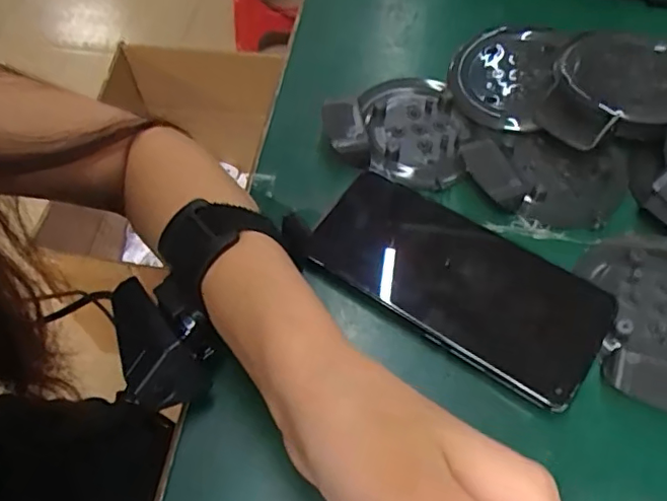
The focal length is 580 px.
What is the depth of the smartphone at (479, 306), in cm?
30.5
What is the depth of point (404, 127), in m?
0.354
